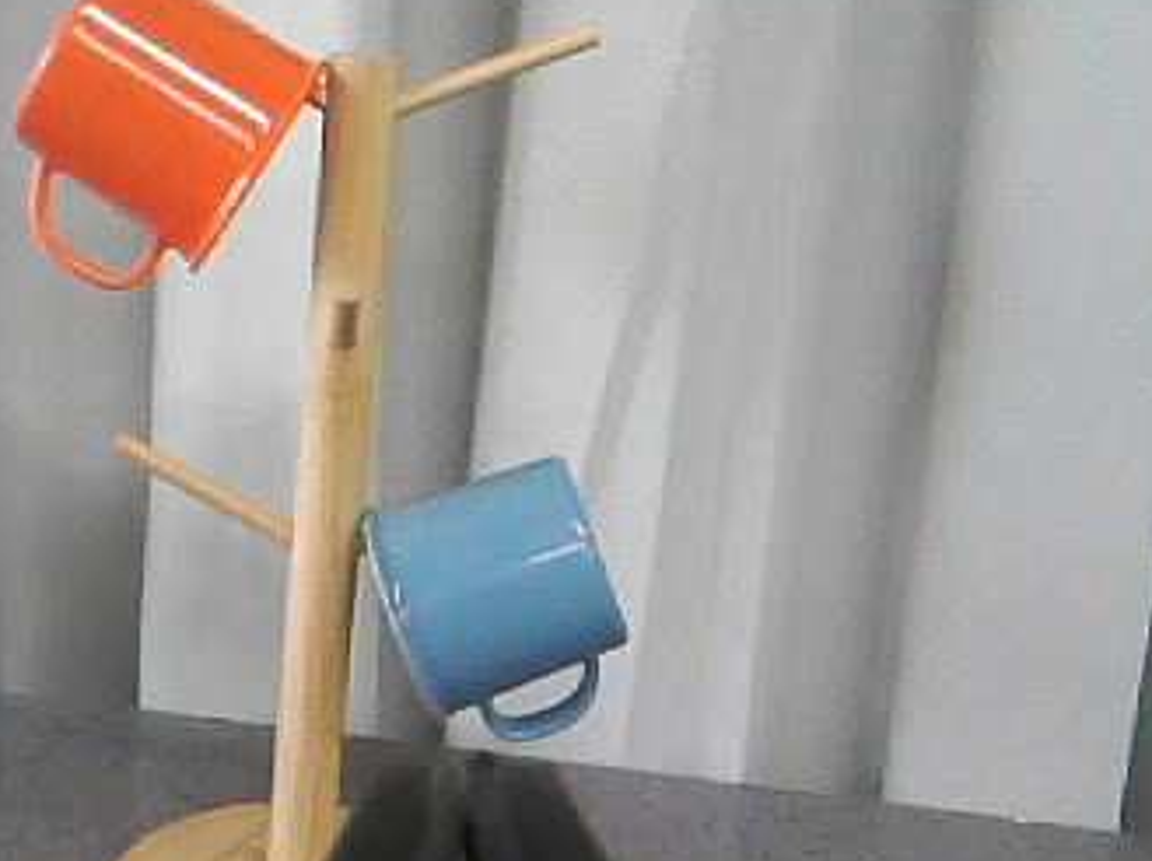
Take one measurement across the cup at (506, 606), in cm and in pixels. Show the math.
Real size: about 6.7 cm
Opposite edges: (398, 642), (604, 574)
Apparent size = sqrt((604 - 398)^2 + (642 - 574)^2) = 217 px
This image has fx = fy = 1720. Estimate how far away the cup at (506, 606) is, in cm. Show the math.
Distance = focal length * real size / apparent size = 1720 * 6.7 / 217 = 53.1 cm
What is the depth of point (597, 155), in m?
0.644
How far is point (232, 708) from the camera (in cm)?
73.7
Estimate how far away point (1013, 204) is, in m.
0.634
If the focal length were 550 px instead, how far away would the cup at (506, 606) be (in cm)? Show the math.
Distance = focal length * real size / apparent size = 550 * 6.7 / 217 = 17.0 cm
